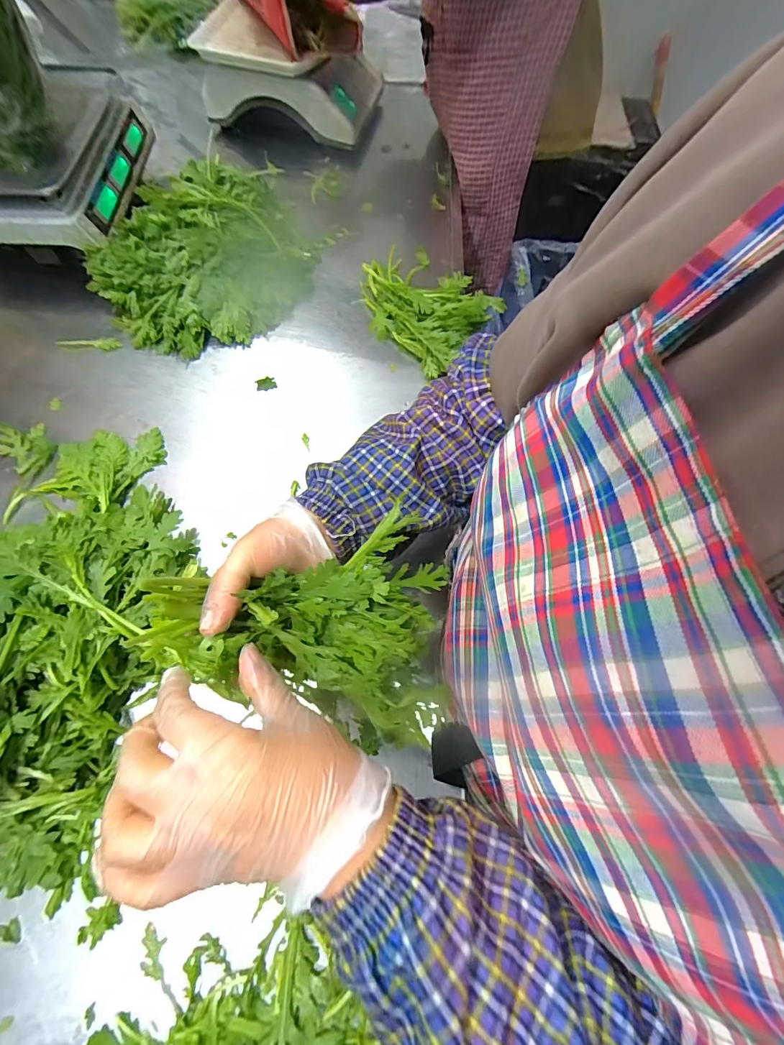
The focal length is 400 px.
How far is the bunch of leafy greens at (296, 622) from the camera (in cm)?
29.1
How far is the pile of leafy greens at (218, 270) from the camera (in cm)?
58.2
